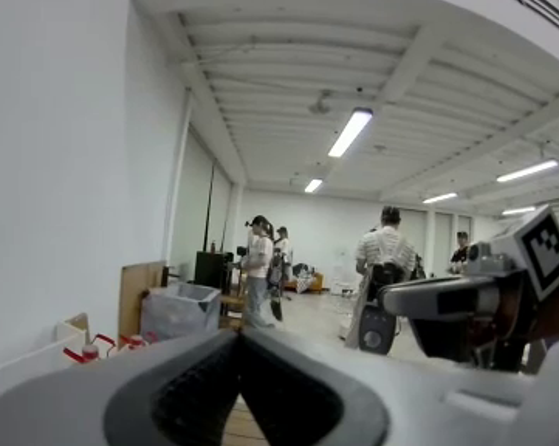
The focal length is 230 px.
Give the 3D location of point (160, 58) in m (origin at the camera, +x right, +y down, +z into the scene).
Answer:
(-0.851, -1.267, 1.388)

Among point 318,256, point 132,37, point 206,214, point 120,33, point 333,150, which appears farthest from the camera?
point 318,256

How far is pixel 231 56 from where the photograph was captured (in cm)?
181.8

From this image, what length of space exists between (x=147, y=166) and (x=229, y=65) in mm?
1299

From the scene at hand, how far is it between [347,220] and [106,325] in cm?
500.8

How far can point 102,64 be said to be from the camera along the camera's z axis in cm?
84.2

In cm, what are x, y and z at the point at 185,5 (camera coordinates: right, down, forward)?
(-51.1, -134.7, 103.2)

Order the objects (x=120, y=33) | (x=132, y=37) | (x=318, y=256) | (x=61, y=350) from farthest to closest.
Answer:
(x=318, y=256) > (x=132, y=37) > (x=120, y=33) > (x=61, y=350)

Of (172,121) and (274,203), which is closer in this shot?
(172,121)

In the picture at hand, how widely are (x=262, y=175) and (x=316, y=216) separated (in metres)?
1.516

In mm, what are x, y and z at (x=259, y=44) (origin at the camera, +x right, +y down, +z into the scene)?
(-110, -1482, 1656)

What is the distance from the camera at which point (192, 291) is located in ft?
6.216

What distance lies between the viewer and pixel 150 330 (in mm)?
1433

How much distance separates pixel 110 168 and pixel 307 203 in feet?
15.087

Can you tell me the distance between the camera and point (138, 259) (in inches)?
58.08

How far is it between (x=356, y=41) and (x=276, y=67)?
2.496 ft

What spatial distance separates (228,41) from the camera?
5.368ft

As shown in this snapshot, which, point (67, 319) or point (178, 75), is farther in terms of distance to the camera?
point (178, 75)

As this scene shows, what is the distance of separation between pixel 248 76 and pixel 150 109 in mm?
1153

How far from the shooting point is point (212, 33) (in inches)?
60.33

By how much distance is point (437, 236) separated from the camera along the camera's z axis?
5.394 meters

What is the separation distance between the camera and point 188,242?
2.920 metres

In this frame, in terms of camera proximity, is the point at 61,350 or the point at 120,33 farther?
the point at 120,33
